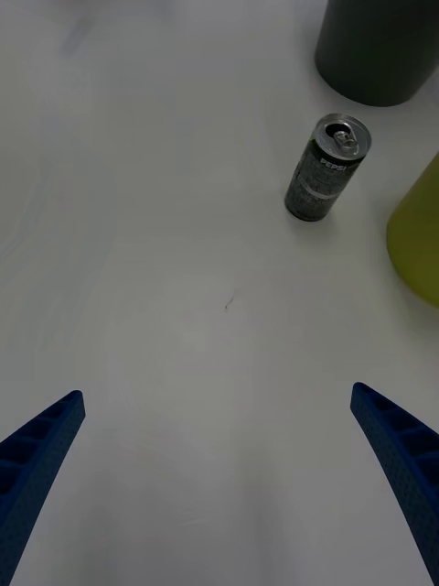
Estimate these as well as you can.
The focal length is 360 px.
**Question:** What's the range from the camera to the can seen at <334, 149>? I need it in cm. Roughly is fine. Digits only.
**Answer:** 31

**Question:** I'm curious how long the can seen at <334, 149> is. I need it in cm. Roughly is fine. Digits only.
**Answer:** 11

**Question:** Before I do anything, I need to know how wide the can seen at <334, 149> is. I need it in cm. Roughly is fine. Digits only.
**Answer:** 5

